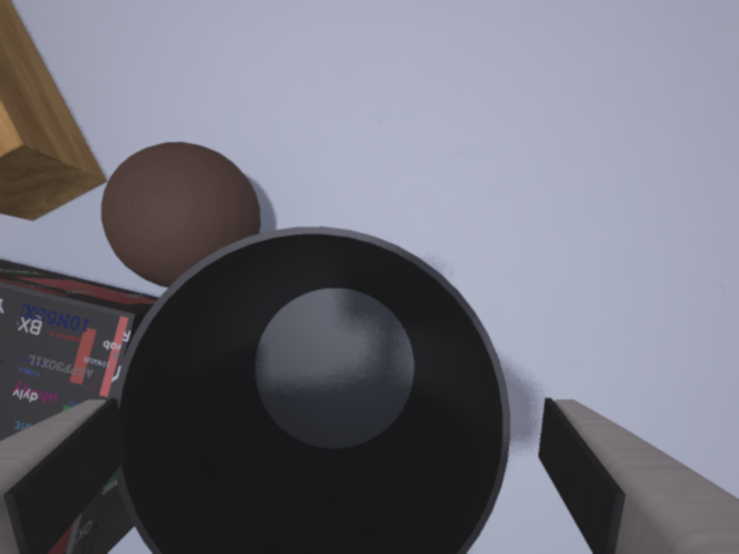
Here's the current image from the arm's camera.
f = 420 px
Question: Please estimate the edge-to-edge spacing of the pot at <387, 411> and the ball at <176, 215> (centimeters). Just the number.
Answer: 1.2

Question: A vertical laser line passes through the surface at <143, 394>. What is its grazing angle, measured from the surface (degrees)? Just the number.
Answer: 1

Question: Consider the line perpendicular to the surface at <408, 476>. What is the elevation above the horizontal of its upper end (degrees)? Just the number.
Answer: 11

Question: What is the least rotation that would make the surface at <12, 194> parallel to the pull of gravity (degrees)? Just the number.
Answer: 0

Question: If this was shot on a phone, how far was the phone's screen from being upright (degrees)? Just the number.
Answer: 88

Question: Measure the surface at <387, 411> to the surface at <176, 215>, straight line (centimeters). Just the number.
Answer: 14.3

